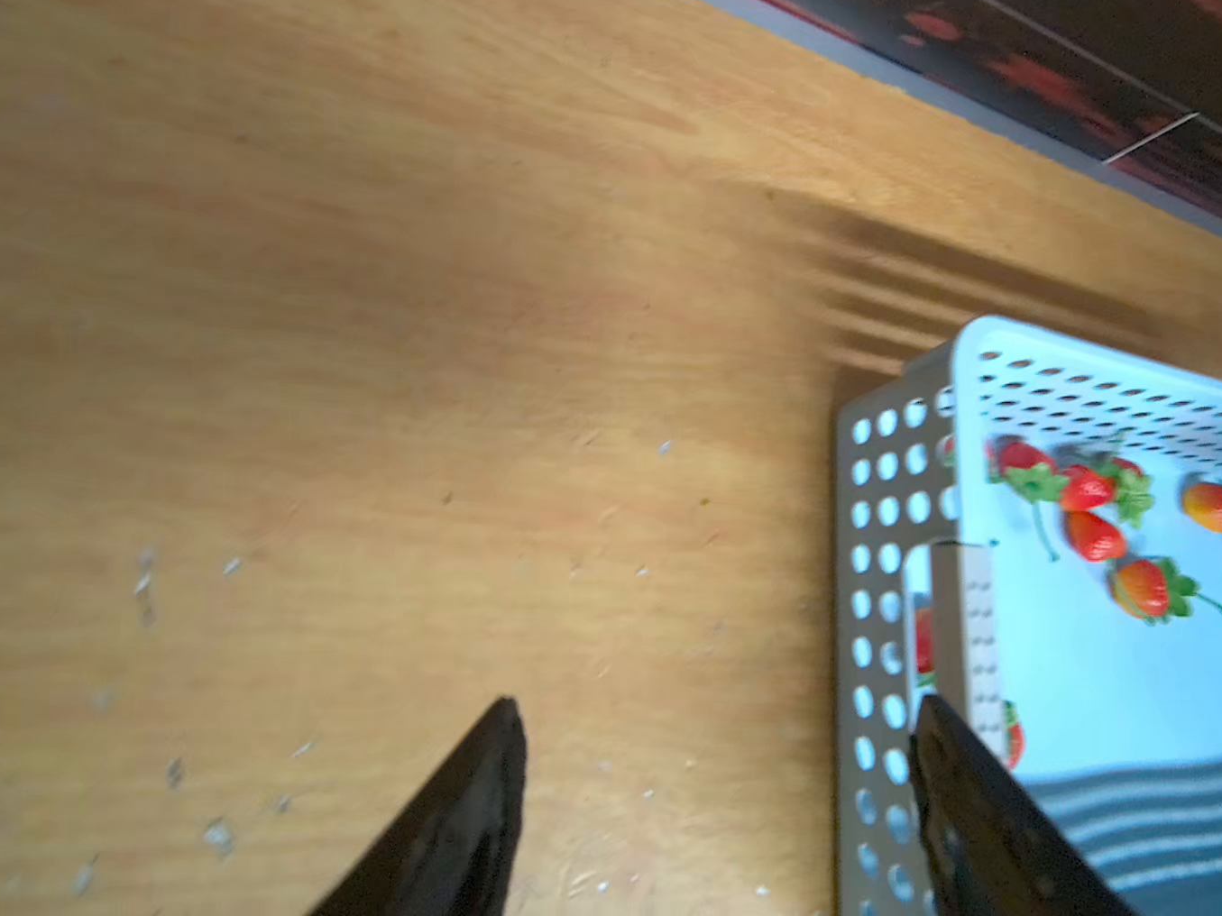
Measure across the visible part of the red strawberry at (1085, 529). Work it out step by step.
Actual size ≈ 3.0 cm
Edges: (1068, 512), (1115, 558)
Size in pixels = sqrt((1115 - 1068)^2 + (558 - 512)^2) = 66 px
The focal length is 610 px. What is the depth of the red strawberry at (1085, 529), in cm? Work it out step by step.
Depth = focal length * actual size / size in pixels = 610 * 3.0 / 66 = 27.7 cm
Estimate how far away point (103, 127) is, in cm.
18.4
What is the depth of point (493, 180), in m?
0.228
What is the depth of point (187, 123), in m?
0.193
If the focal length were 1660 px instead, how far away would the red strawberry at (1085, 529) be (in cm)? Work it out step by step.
Depth = focal length * actual size / size in pixels = 1660 * 3.0 / 66 = 75.5 cm
